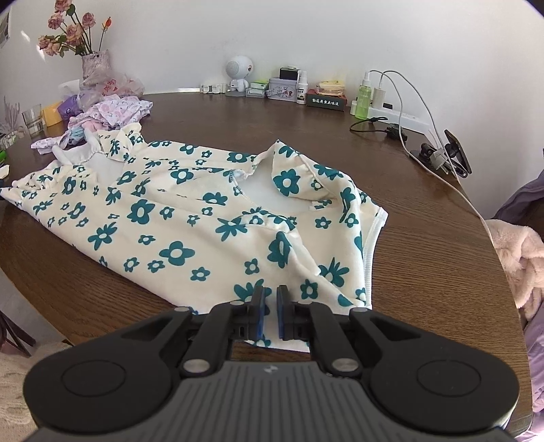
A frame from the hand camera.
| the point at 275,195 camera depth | 26.9 cm |
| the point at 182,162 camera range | 31.6 cm |
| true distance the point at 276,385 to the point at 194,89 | 94.4 cm |
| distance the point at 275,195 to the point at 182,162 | 14.3 cm |
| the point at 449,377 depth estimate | 4.2 cm |
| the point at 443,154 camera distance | 35.0 cm |
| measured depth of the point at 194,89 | 77.5 cm |
